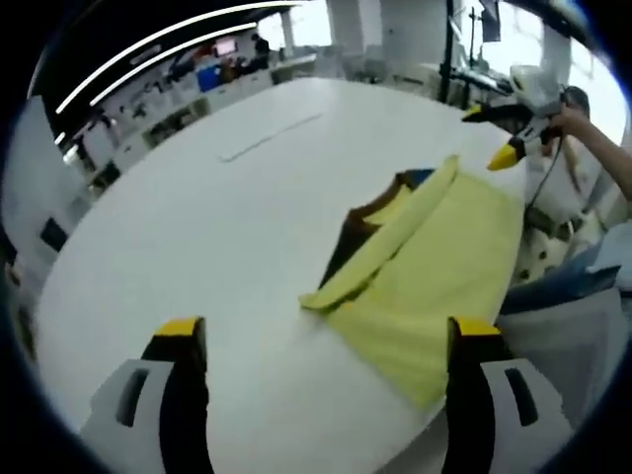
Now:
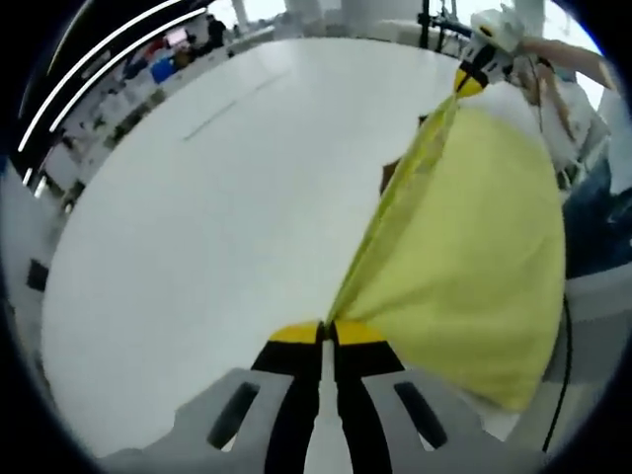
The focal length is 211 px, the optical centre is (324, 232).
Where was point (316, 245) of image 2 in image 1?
[296, 252]
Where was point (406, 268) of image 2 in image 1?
[344, 273]
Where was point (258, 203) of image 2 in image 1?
[268, 222]
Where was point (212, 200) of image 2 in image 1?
[239, 214]
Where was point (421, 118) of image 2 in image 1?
[398, 175]
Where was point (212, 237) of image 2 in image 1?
[235, 237]
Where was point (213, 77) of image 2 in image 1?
[253, 106]
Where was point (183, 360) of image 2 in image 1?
[195, 308]
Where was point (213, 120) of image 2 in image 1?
[248, 152]
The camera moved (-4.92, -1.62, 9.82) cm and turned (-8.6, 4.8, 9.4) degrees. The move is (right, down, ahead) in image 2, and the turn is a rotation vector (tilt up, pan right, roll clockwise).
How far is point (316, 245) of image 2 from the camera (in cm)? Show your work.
Same point in image 1: (296, 252)
Lens distortion: small
Corrected for the turn = (296, 252) rotated by (8.6, -4.8, -9.4) degrees = (279, 226)
Shift in x = 279 - 316 = -37 px
Pixels from centre = 279 - 324 = -45 px
Depth = (focal length * move right - pixels from centre * move ahead) / shift = (211 * (-4.92) - (-45) * 9.82) / (-37) = (-1038.12 - (-441.9)) / (-37) = -596.22 / (-37) = 16.1 cm
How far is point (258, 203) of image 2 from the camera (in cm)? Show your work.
Same point in image 1: (268, 222)
Lens distortion: small
Corrected for the turn = (268, 222) rotated by (8.6, -4.8, -9.4) degrees = (244, 200)
Shift in x = 244 - 258 = -14 px
Pixels from centre = 244 - 324 = -80 px
Depth = (focal length * move right - pixels from centre * move ahead) / shift = (211 * (-4.92) - (-80) * 9.82) / (-14) = (-1038.12 - (-785.6)) / (-14) = -252.52 / (-14) = 18.0 cm
